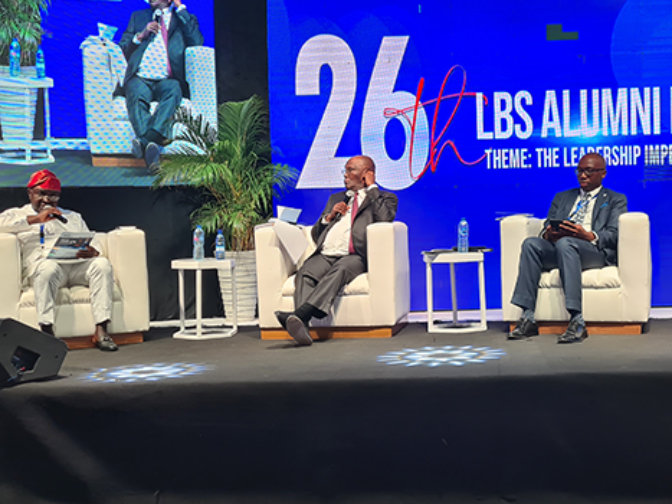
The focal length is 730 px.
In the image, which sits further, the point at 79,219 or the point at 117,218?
the point at 117,218

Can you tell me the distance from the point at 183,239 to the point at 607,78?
3.53 m

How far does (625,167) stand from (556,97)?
2.49ft

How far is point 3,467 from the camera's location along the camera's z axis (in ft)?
9.69

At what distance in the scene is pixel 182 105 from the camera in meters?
5.81

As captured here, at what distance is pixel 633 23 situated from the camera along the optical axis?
5.48m

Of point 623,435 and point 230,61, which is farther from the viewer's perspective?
point 230,61

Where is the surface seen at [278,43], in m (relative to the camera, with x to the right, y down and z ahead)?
(-0.46, -1.65, 5.79)

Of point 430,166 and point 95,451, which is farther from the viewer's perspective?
point 430,166

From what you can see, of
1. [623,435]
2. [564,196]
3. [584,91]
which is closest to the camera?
[623,435]

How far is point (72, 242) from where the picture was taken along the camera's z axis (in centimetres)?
441

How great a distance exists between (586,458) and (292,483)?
3.64ft

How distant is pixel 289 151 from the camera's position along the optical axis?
5818mm

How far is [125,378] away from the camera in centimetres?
335

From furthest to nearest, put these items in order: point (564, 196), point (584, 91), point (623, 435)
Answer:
1. point (584, 91)
2. point (564, 196)
3. point (623, 435)

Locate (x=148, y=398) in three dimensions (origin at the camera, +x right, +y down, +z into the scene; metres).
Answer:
(-0.76, 0.59, 2.99)

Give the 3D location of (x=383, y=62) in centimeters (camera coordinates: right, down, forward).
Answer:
(37, -149, 571)

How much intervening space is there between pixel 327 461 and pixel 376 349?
1.17 m

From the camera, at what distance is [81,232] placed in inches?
176

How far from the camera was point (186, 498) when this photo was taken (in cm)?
276

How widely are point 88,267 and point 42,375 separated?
1284mm

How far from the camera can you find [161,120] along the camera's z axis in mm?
5812

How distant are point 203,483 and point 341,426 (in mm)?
569
